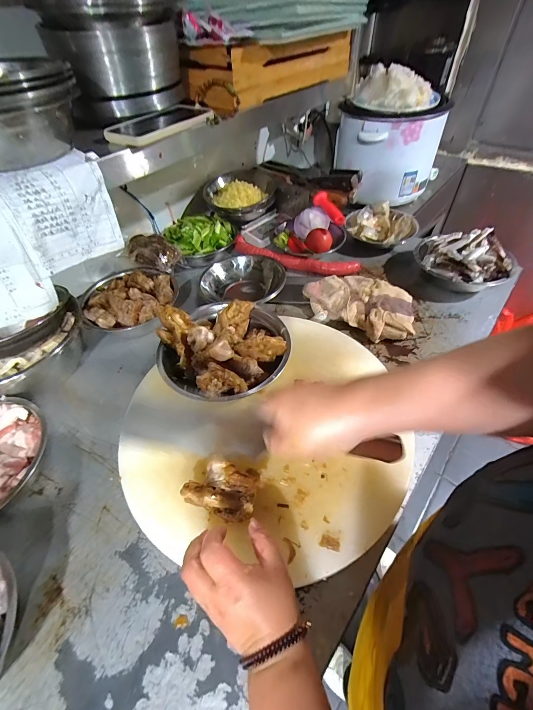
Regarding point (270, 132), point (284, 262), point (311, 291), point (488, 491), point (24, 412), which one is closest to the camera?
point (488, 491)

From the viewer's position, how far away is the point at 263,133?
0.94 meters

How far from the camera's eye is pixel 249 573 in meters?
0.28

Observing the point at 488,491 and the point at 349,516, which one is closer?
the point at 488,491

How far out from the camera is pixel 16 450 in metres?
0.44

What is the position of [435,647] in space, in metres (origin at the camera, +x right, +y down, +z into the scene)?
(0.099, 0.173, 0.183)

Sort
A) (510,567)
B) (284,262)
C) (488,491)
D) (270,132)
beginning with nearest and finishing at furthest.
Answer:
(510,567)
(488,491)
(284,262)
(270,132)

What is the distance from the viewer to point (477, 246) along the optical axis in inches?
26.38

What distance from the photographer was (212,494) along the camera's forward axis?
14.20 inches

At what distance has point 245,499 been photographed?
1.178ft

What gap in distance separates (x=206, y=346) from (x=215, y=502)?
0.701 ft

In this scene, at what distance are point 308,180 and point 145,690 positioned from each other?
1.01 metres

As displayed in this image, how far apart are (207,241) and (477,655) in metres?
0.81

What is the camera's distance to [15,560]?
0.39 metres

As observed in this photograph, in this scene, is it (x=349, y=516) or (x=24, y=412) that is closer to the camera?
(x=349, y=516)

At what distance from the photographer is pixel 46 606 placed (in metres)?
0.37

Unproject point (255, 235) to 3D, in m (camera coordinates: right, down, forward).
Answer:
(-0.030, -0.326, 0.848)

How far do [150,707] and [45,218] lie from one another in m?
0.54

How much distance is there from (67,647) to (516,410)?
50.5 centimetres

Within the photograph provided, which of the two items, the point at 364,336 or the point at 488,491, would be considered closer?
the point at 488,491

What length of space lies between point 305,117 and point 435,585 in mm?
1117

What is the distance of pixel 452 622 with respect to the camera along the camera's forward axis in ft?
0.61

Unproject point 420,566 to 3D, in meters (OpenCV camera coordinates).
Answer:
(0.128, 0.176, 0.258)
